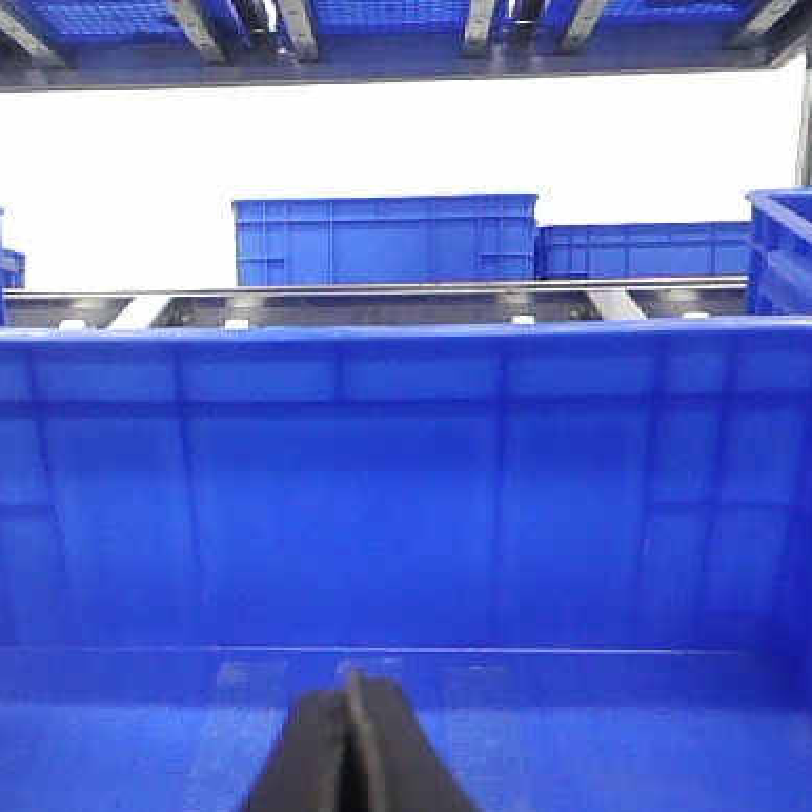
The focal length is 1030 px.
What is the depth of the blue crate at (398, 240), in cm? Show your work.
Actual span ≈ 38.6 cm
Edges: (237, 243), (533, 236)
Span in pixels = √((533 - 237)² + (243 - 236)²) = 296 px
Distance = focal length × actual span / span in pixels = 1030 × 38.6 / 296 = 134.3 cm
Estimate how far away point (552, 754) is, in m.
0.415
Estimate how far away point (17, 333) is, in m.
0.435
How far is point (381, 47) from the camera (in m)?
1.765
